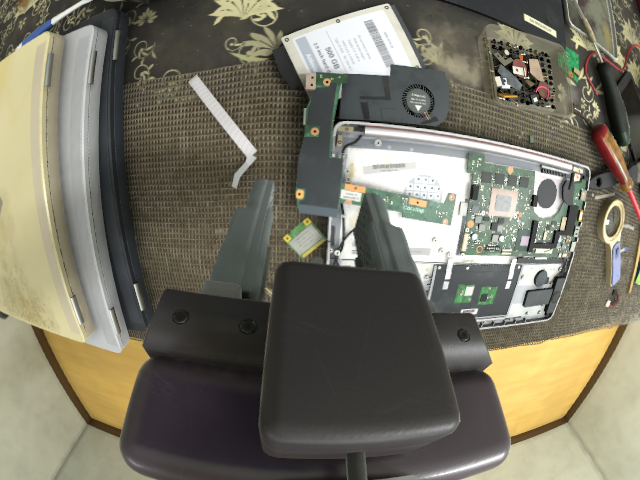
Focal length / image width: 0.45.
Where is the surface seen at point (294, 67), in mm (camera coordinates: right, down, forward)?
(-21, -141, 204)

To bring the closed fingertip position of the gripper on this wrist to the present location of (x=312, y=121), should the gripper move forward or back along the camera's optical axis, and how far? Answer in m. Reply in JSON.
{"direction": "forward", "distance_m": 0.052}

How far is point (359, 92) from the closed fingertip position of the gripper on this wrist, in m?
0.118

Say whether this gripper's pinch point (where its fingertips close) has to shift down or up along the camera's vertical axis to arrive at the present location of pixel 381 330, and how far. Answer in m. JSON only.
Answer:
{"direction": "down", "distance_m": 0.034}

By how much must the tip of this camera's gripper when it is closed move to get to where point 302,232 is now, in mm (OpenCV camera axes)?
(-14, 11, 98)

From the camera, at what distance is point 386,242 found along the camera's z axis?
4.68 inches

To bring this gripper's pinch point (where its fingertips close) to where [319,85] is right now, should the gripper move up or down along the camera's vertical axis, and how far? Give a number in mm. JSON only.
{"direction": "up", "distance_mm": 102}

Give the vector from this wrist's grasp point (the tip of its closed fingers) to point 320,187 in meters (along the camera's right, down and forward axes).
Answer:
(0.003, -0.024, 0.069)

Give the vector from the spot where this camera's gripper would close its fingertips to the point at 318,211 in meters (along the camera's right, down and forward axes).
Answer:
(0.001, -0.005, 0.075)

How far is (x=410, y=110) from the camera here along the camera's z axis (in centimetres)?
21.5

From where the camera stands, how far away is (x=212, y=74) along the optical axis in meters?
0.211

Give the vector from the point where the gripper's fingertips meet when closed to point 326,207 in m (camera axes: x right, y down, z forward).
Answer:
(0.007, -0.008, 0.075)

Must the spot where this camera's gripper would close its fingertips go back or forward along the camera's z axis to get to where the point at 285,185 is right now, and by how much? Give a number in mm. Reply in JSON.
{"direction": "forward", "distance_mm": 87}

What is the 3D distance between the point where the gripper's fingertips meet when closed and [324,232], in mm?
103

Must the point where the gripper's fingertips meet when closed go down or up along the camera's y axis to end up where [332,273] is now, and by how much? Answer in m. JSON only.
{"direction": "down", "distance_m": 0.025}

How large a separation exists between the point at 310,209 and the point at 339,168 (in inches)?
1.60

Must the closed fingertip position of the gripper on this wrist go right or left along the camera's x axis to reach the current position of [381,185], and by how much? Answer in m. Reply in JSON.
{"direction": "right", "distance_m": 0.054}

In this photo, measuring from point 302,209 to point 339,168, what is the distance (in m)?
0.045

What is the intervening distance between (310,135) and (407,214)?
0.105m

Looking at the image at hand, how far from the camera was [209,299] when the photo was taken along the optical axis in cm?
7.1
